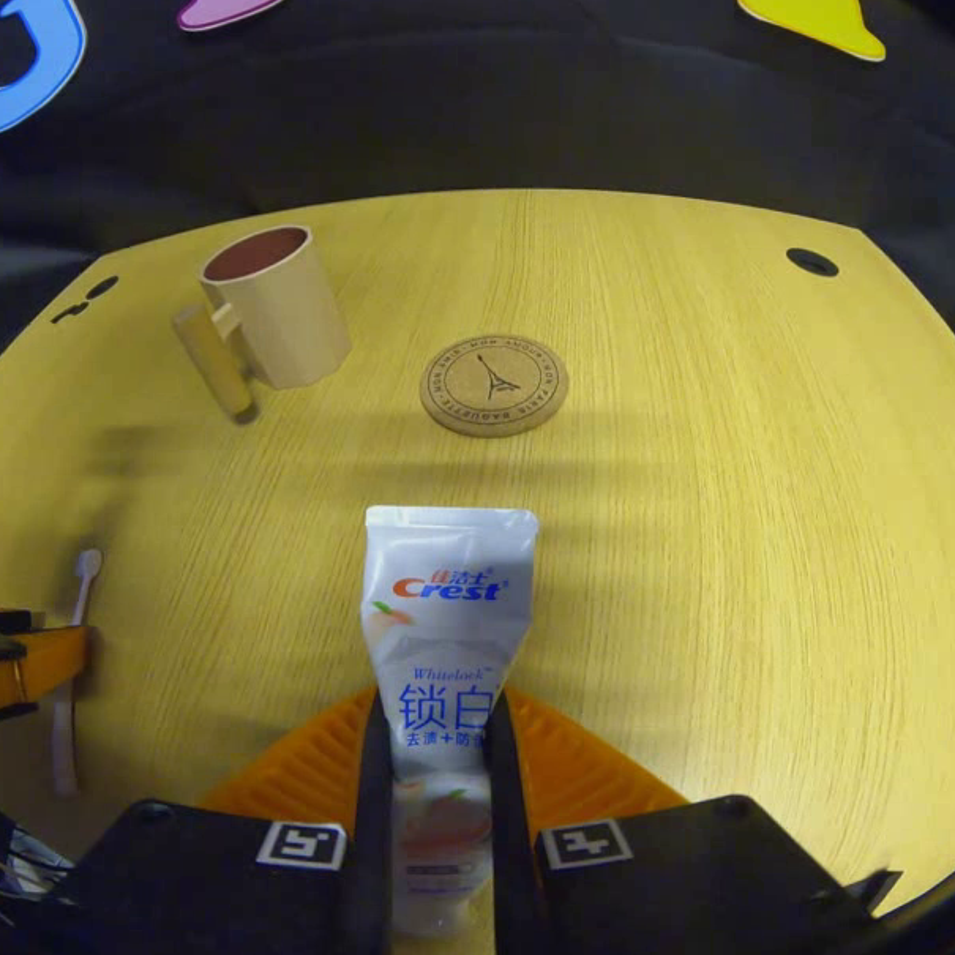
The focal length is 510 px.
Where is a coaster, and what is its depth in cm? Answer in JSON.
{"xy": [494, 385], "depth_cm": 31.0}
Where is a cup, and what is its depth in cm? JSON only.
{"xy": [275, 310], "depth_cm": 28.5}
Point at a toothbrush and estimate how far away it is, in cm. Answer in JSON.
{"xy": [65, 747], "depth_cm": 20.7}
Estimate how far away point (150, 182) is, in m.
0.456
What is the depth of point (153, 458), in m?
0.327
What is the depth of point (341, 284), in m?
0.410
